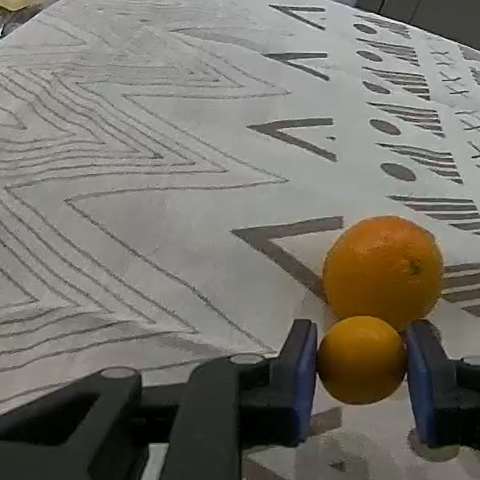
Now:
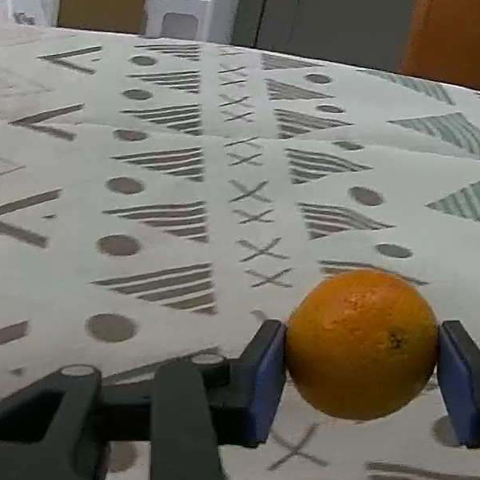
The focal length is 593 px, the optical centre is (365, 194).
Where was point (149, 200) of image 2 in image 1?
[408, 142]
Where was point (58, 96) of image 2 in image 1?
[300, 41]
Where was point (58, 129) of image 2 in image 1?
[311, 69]
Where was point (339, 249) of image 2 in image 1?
out of view
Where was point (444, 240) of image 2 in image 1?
out of view
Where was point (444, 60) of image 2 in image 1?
out of view
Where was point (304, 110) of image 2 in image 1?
out of view
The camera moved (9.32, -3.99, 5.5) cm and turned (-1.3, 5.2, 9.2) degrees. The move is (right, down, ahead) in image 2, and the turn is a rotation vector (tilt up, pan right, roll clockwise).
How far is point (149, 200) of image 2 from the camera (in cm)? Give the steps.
Same point in image 1: (408, 142)
Lens distortion: too large to triangulate
Estimated depth ≈ 27.1 cm
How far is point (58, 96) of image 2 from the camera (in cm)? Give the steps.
Same point in image 1: (300, 41)
Lens distortion: too large to triangulate
Estimated depth ≈ 32.4 cm
